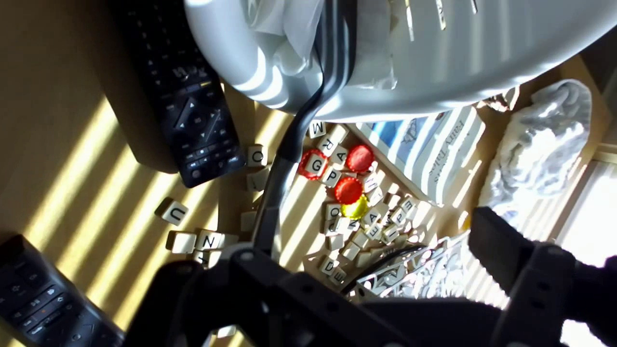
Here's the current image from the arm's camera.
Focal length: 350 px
(1) What's the distance to the tiles at 371,217 from the camera position in centimeters? A rough figure will do. Answer in a sentence.
Solution: The tiles at 371,217 is at a depth of 42 centimetres.
(2) What's the distance to the point at 495,121 from the camera position in centimeters? A rough figure will do. Answer in a sentence.
Solution: The point at 495,121 is at a depth of 51 centimetres.
(3) What's the distance to the point at 108,145 from the camera position in centimeters? A rough figure will do. Answer in a sentence.
Solution: The point at 108,145 is at a depth of 28 centimetres.
(4) What's the distance to the point at 225,65 from the camera position in centimeters? A rough figure will do. Answer in a sentence.
Solution: The point at 225,65 is at a depth of 25 centimetres.
(5) What's the distance to the point at 37,214 from the camera position in centimeters? A rough figure will do. Answer in a sentence.
Solution: The point at 37,214 is at a depth of 26 centimetres.
(6) What's the distance to the point at 507,132 from the camera position in centimeters? A rough figure will do. Answer in a sentence.
Solution: The point at 507,132 is at a depth of 52 centimetres.
(7) Estimate depth: the point at 442,232. Give it in centimeters. A rough figure will do. Answer in a sentence.
Solution: The point at 442,232 has a depth from the camera of 52 centimetres.
(8) Please tell me the depth of the point at 249,120 as seen from the camera. Give it in centimeters. A rough figure will do. Answer in a sentence.
Solution: The depth of the point at 249,120 is 33 centimetres.
